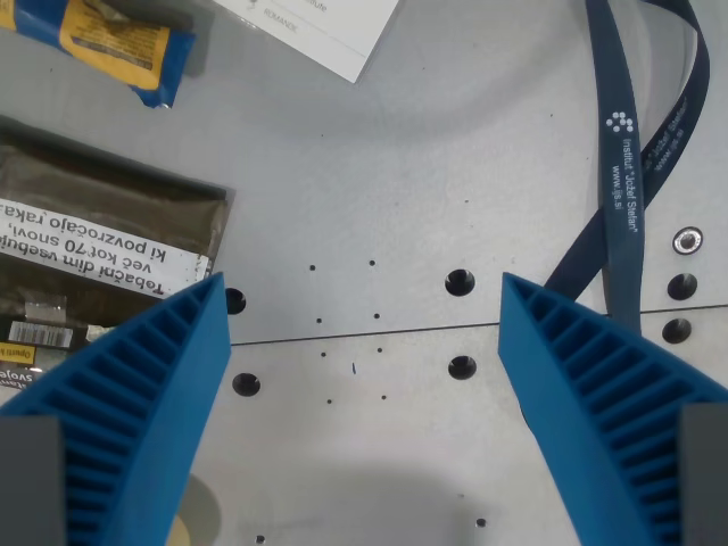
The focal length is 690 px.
**Question:** Find a navy lanyard. Give the pixel, then the depth in millimeters.
**Answer:** (x=627, y=172), 380 mm

**Question:** Please report the distance between the lens and the spot at (x=568, y=142). Report lengths in millimeters. Digits only.
**Answer:** 382

**Question:** Does this frame include the metal table?
**Answer:** Yep

**Question:** Point to a dark tobacco pouch.
**Answer:** (x=102, y=243)

